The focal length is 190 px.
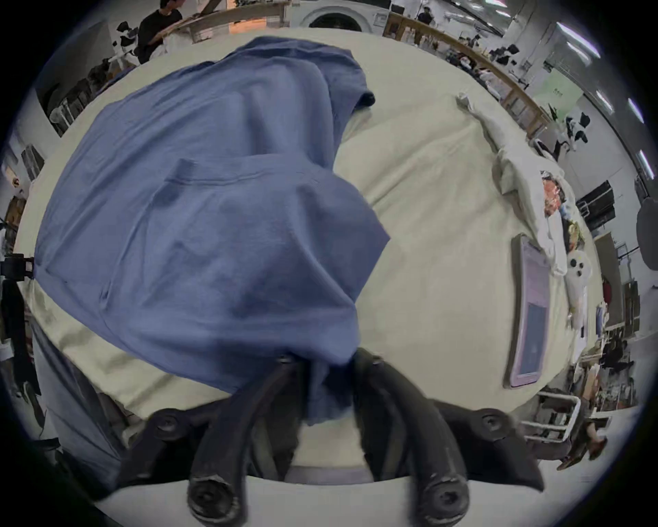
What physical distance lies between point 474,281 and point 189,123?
0.954ft

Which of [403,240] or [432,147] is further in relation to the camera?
[432,147]

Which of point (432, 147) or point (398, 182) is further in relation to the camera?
point (432, 147)

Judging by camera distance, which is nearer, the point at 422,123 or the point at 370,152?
the point at 370,152

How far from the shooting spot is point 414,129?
168mm

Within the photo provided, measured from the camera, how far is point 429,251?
133 mm

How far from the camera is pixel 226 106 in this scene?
0.120m

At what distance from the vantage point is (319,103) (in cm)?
12.0

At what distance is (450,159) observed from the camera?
0.530 feet

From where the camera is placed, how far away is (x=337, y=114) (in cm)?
13.5

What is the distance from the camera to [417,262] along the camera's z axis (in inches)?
5.20

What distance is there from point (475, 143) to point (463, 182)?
0.357ft

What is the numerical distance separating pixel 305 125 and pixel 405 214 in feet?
0.330

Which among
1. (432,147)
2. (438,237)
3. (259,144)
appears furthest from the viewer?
(432,147)

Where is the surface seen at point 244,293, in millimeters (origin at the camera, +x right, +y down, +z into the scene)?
(-45, 16, 97)

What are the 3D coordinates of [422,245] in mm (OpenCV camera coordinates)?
(69, -14, 133)

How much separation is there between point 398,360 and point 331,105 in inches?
8.28

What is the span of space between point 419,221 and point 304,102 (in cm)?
13.4

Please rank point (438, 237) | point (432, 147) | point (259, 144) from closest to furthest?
1. point (259, 144)
2. point (438, 237)
3. point (432, 147)

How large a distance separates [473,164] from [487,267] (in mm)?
127

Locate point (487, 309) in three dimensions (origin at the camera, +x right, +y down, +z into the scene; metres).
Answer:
(0.138, 0.040, 0.130)

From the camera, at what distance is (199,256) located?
100 millimetres

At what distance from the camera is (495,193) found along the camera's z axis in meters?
0.161
